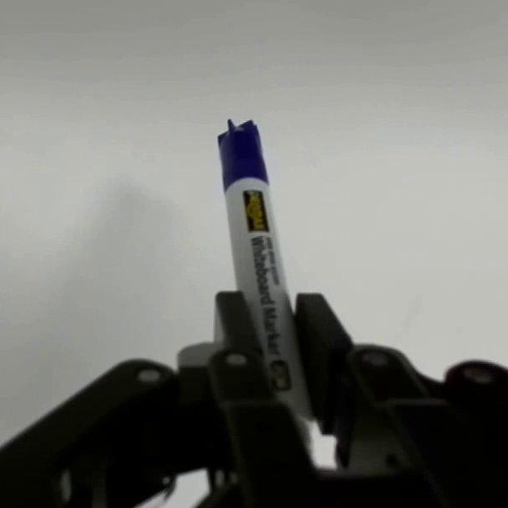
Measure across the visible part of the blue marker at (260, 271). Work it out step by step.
Physical size ≈ 1.3 cm
Edges: (235, 276), (281, 267)
Apparent size = sqrt((281 - 235)^2 + (276 - 267)^2) = 47 px
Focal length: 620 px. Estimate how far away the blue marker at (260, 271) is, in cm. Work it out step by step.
Depth = focal length * physical size / apparent size = 620 * 1.3 / 47 = 17.1 cm
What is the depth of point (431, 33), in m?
0.38
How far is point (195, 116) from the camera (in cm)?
30.9
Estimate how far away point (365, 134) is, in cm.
35.3
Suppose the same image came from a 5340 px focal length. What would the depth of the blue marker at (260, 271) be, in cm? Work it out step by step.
Depth = focal length * physical size / apparent size = 5340 * 1.3 / 47 = 147.7 cm
